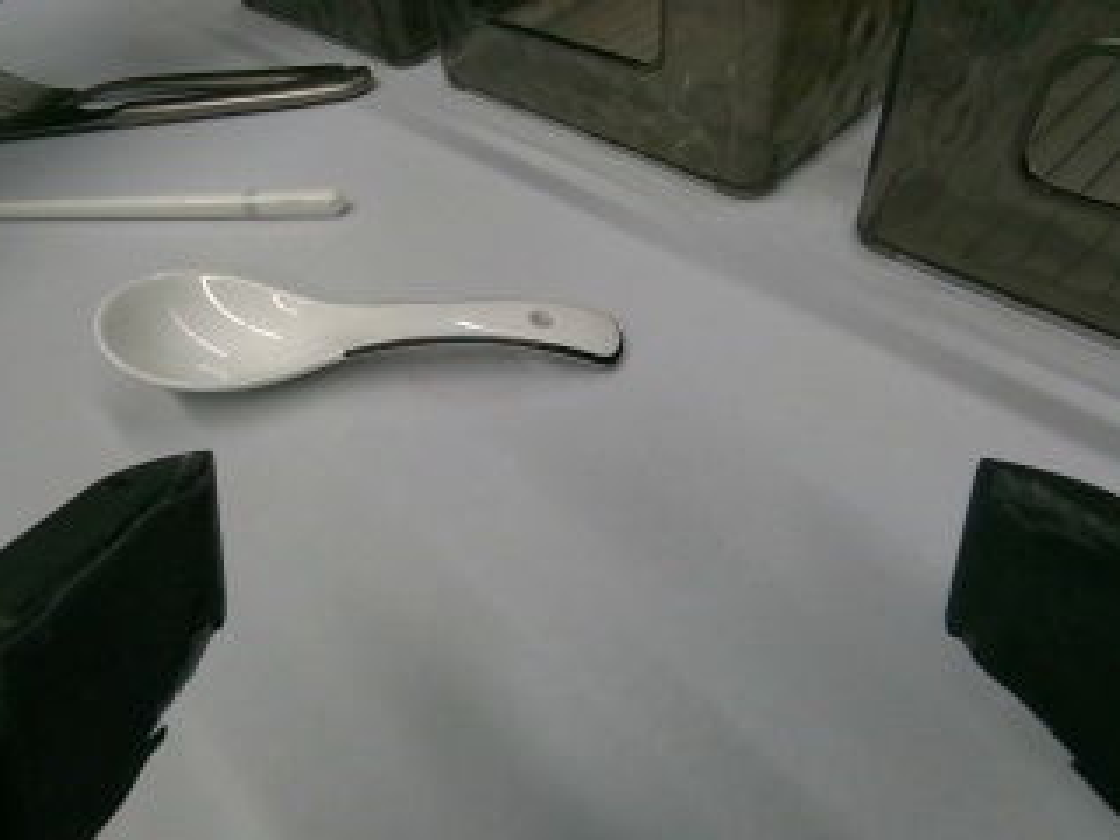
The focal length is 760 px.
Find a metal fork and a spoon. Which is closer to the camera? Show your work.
Metal fork: pixel (8, 92), depth ≈ 35.5 cm
Spoon: pixel (201, 330), depth ≈ 20.5 cm
Compare the depths: 20.5 < 35.5
Closer to the camera: spoon
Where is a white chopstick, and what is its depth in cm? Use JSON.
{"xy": [288, 201], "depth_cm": 25.6}
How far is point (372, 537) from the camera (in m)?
0.166
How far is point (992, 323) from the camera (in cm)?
17.5
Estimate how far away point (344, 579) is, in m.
0.161
